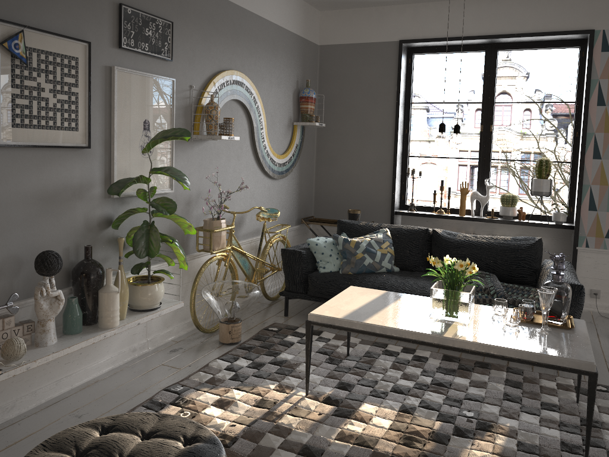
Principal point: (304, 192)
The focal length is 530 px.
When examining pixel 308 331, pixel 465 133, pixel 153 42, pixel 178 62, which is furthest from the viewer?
pixel 465 133

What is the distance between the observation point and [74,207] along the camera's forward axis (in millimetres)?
3018

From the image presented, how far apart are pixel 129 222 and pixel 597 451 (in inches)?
114

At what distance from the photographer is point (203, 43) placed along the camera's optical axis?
13.2 feet

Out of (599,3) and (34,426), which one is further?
(599,3)

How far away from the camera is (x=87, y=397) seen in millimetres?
2954

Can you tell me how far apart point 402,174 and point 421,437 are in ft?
11.9

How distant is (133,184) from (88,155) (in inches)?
15.7

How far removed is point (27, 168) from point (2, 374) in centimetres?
101

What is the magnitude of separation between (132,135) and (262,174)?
5.86 ft

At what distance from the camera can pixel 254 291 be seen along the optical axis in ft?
12.3

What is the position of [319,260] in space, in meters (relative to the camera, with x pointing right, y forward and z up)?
(0.12, 4.49, -0.58)

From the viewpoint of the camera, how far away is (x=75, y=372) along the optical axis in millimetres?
3096

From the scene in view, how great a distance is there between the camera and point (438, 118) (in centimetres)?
3576

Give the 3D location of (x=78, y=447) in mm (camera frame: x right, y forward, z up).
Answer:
(-809, 1881, -912)

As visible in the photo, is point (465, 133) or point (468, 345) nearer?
point (468, 345)

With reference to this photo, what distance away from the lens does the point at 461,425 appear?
275 cm

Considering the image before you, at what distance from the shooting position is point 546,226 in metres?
5.13

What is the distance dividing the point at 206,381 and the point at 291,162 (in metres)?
2.77

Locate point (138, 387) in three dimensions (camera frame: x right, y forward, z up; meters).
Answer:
(-0.98, 3.10, -1.15)

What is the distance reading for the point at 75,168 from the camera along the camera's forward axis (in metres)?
3.00

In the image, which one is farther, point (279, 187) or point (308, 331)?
point (279, 187)

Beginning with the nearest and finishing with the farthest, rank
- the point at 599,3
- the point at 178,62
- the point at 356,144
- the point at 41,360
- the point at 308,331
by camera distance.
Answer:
the point at 41,360 → the point at 308,331 → the point at 178,62 → the point at 599,3 → the point at 356,144
